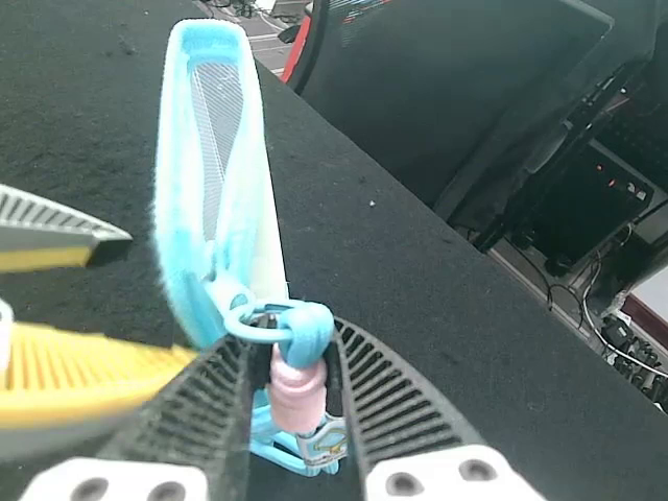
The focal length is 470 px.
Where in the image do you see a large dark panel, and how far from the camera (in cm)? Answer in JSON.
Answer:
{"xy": [450, 85], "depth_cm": 74.4}

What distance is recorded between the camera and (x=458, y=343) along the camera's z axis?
0.39 metres

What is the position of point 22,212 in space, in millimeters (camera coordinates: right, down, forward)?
(-125, -15, 184)

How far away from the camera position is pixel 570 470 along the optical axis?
1.140 feet

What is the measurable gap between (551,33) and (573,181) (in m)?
0.95

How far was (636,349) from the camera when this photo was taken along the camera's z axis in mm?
1469

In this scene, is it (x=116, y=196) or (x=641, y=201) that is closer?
(x=116, y=196)

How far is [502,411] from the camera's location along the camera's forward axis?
35.8 cm

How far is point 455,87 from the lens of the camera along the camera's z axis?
29.30 inches

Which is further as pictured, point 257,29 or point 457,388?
point 257,29

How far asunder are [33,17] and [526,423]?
22.87 inches

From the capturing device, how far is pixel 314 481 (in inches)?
11.14

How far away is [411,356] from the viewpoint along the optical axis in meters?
0.36

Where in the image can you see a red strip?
[296, 51]

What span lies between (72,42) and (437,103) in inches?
20.75

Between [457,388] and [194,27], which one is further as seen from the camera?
[457,388]

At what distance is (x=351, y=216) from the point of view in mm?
436

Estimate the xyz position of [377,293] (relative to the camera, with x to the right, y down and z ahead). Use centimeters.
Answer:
(2.8, 3.6, 38.8)

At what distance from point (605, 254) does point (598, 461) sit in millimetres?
1567
